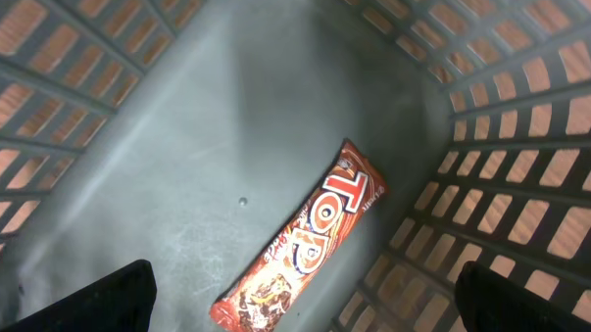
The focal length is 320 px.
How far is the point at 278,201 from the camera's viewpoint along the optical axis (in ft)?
0.87

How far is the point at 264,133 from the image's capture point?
26.4 cm

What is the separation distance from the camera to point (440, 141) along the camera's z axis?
27.3cm

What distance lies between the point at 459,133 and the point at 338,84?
10.9cm

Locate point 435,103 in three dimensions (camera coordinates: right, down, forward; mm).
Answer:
(124, -55, 277)

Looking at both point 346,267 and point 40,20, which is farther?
point 346,267

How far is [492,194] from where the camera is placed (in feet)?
0.66

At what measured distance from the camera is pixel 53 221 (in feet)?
0.79

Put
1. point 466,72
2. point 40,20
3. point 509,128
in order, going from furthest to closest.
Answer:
point 466,72 → point 509,128 → point 40,20

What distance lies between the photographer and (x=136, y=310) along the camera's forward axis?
0.09 meters

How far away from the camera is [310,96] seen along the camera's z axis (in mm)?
269

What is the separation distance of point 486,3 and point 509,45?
3.2cm

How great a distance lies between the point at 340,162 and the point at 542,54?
5.85 inches

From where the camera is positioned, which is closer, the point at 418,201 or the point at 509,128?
the point at 509,128

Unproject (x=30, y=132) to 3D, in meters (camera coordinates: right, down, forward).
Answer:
(-0.146, -0.018, 0.177)

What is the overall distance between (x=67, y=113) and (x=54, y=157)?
36 millimetres

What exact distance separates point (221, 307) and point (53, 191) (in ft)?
0.49

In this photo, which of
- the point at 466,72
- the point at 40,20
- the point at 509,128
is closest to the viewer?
the point at 40,20

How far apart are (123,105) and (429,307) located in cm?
25.0

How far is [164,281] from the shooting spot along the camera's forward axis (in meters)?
0.26

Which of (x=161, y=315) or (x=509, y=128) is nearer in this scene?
(x=509, y=128)

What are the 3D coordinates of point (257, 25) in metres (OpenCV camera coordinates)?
(-0.031, -0.115, 0.261)

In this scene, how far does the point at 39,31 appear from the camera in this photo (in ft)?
0.47
